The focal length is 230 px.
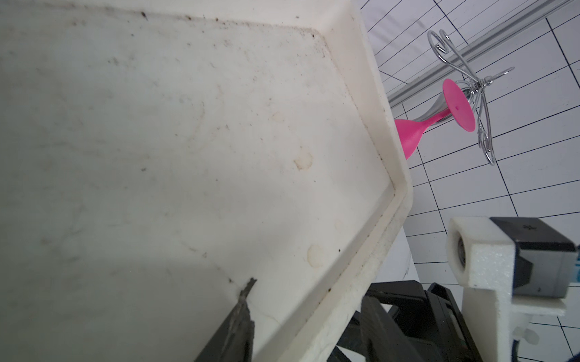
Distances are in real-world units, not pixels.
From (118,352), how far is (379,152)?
0.21 meters

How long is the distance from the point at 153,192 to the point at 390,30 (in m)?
0.49

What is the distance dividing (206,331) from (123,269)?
3.9 centimetres

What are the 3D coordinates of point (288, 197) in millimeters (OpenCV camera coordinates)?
(0, 9, 137)

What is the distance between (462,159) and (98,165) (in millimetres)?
731

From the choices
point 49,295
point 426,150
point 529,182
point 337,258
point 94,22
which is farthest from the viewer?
point 426,150

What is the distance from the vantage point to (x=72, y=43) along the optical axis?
0.09 metres

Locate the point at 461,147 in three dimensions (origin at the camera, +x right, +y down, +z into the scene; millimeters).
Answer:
(456, -83, 587)

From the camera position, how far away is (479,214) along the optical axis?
0.57m

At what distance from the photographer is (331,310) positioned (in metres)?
0.12

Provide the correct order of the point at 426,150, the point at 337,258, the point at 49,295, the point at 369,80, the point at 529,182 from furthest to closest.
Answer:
the point at 426,150 > the point at 529,182 > the point at 369,80 > the point at 337,258 > the point at 49,295

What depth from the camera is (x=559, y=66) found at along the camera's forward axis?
0.44 m

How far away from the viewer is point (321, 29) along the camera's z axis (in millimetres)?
198

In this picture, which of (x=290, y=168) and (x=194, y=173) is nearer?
(x=194, y=173)

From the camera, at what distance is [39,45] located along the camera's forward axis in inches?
3.25

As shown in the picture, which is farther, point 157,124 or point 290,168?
point 290,168

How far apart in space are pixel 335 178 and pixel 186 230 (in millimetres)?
105

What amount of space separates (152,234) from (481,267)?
0.471 feet

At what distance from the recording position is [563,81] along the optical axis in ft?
1.45

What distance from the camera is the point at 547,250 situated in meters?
0.09

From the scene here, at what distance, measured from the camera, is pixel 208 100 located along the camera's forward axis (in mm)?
118

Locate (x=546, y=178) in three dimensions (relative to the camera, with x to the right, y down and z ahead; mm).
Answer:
(563, -5, 473)
